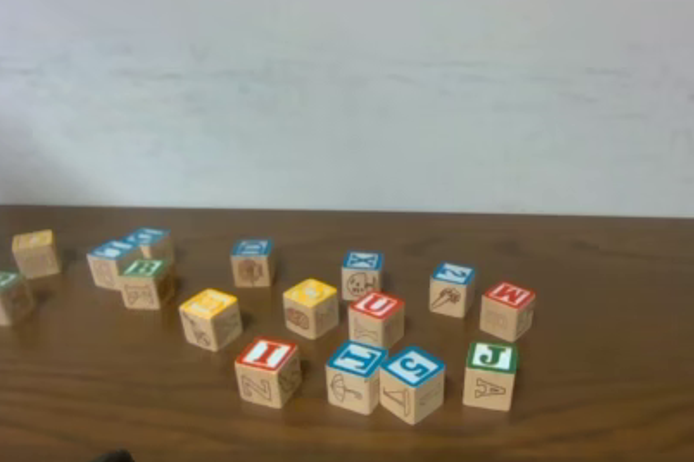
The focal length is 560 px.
If crop_x is updated from the green block seen at (494, 357)'s center x to the yellow-topped cube seen at (309, 300)'s center x, does the crop move toward the right or left?
a: right
b: left
b
A sideways reach starts at the green block seen at (494, 357) and ends at the yellow-topped cube seen at (309, 300). Which image direction is that, left or right?
a: right
b: left
b
